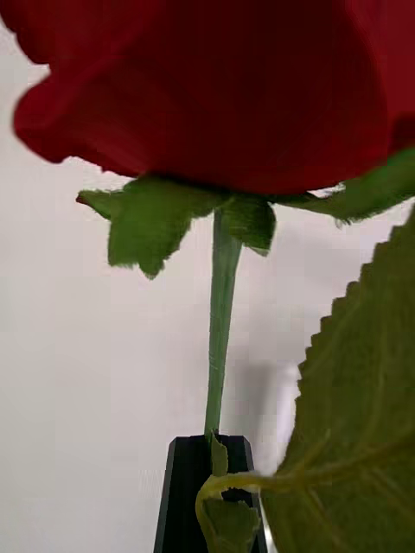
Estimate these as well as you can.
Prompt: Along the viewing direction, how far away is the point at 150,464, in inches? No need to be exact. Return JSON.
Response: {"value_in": 11}

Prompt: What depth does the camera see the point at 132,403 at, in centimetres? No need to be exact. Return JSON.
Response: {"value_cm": 28}

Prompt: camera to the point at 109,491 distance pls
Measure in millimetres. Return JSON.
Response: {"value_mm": 271}

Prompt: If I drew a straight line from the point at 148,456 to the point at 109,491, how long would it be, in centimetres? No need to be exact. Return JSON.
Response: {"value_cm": 4}

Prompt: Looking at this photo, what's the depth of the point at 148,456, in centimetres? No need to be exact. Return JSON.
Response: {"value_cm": 28}

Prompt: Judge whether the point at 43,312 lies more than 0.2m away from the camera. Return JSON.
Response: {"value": true}

